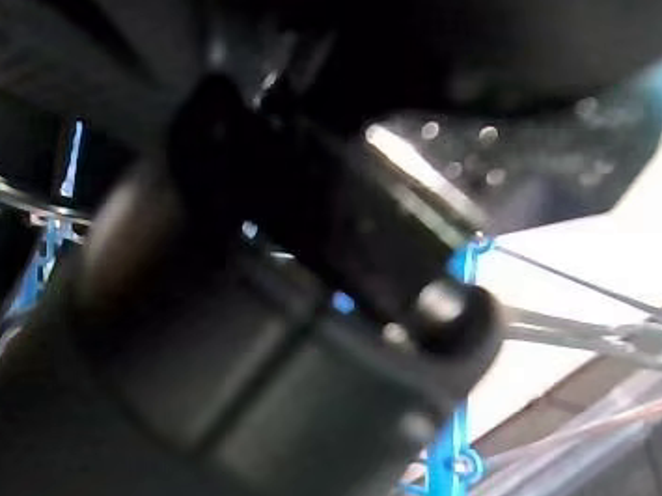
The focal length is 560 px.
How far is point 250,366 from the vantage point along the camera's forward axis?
0.153 ft

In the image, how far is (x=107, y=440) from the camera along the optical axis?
45mm

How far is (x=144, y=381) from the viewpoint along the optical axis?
46 mm

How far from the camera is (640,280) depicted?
30.11 inches

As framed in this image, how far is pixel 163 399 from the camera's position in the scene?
0.150 feet

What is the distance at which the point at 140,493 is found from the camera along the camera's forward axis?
0.045 metres

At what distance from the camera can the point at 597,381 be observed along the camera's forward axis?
0.690 m

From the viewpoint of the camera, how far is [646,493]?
0.619 m

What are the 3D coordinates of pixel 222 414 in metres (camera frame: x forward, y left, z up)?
(0.046, 0.009, -0.014)

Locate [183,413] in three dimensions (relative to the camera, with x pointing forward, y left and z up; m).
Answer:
(0.046, 0.013, -0.014)

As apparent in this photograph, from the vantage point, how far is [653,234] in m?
0.771

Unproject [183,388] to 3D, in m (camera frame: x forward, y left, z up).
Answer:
(0.046, 0.013, -0.012)
